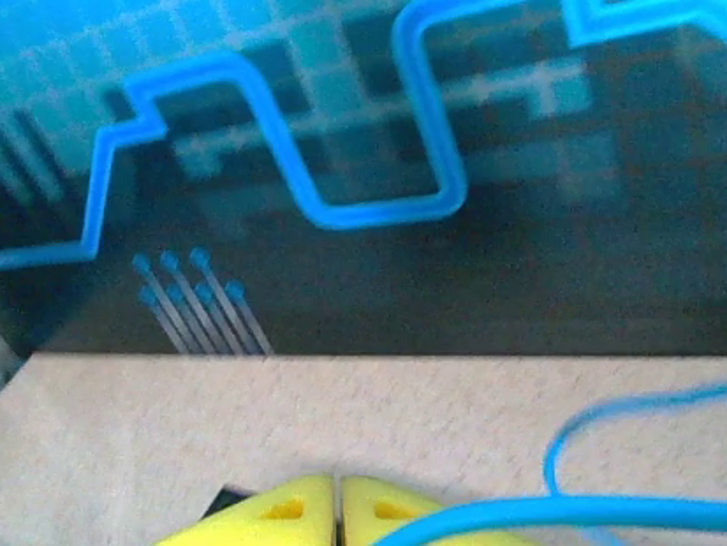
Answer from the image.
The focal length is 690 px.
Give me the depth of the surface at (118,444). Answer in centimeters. 64.8 centimetres
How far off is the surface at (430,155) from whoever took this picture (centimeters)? 46.1 centimetres
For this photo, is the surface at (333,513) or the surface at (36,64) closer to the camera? The surface at (333,513)
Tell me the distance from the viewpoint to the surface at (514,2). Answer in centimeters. 37.8 centimetres
